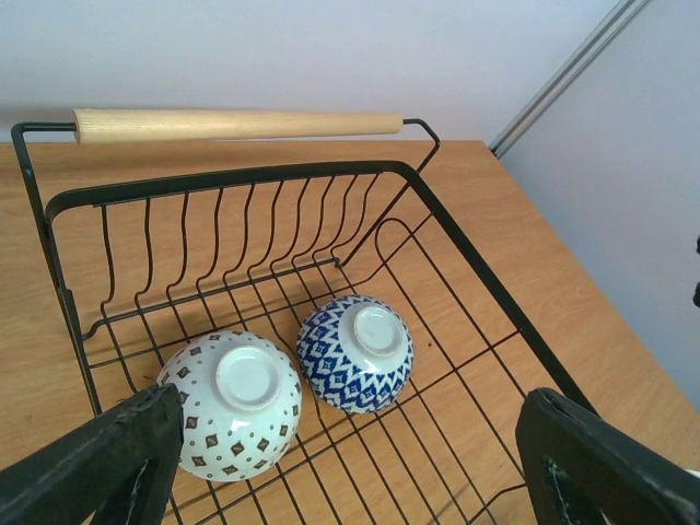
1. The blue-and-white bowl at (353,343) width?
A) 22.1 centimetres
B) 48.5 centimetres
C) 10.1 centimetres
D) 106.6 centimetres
C
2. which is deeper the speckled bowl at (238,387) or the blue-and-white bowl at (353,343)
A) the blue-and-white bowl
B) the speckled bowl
A
